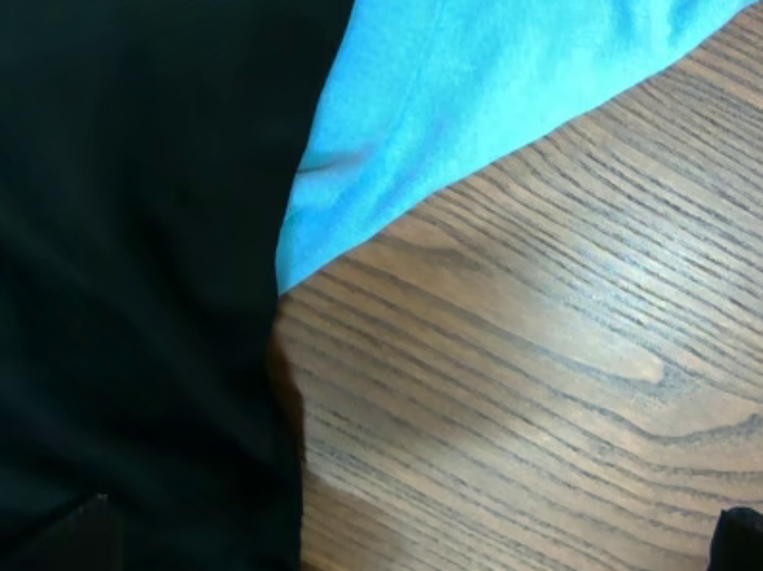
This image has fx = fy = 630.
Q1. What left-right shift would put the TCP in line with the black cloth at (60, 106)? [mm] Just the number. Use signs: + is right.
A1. -111

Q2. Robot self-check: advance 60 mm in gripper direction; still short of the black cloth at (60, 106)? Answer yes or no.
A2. Yes

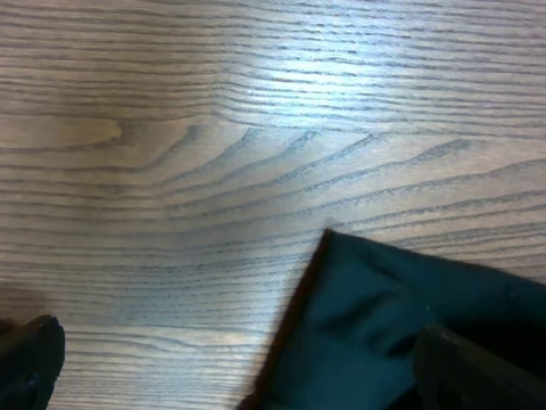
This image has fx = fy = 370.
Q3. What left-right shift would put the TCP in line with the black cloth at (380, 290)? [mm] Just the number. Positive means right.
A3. 84

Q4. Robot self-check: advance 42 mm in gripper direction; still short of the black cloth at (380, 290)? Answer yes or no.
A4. Yes

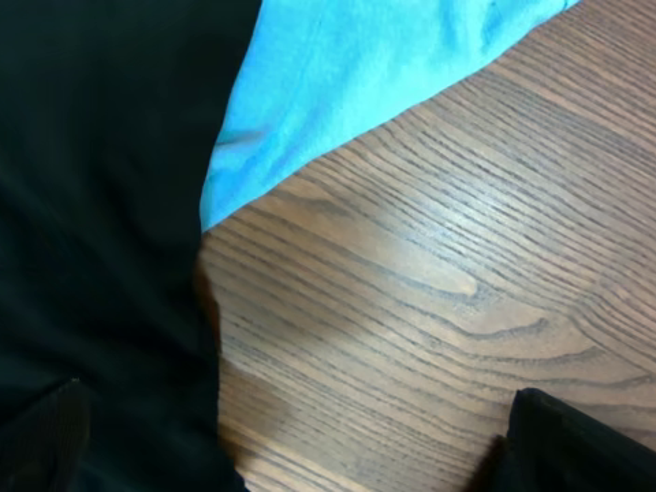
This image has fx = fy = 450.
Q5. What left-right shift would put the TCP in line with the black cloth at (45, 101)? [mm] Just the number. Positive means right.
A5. -110

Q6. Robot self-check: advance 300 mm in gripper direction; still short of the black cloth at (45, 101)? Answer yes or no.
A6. No

